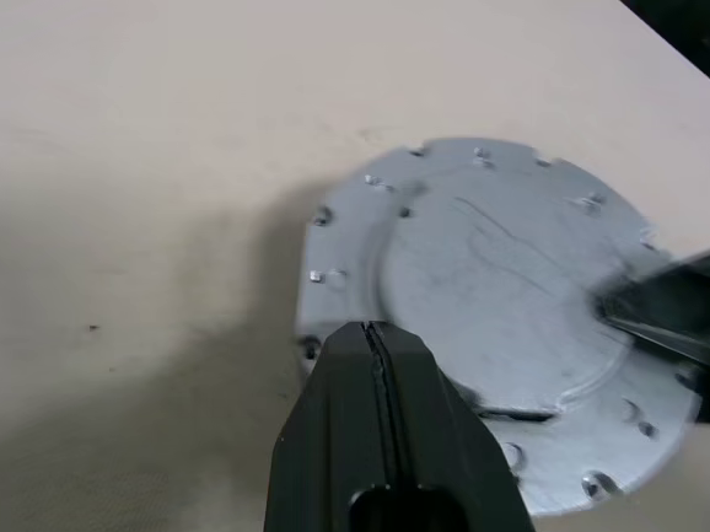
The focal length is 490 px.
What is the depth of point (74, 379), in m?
0.108
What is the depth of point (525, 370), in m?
0.100
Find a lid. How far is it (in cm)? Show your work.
Position in the image: (511, 307)
Opposite edges: (328, 195), (689, 426)
Size in pixels = √((689 − 328)² + (426 − 195)²) = 429 px
Physical size ≈ 9.8 cm
Depth = focal length × physical size ÷ size in pixels = 490 × 9.8 ÷ 429 = 11.2 cm
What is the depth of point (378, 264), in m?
0.110
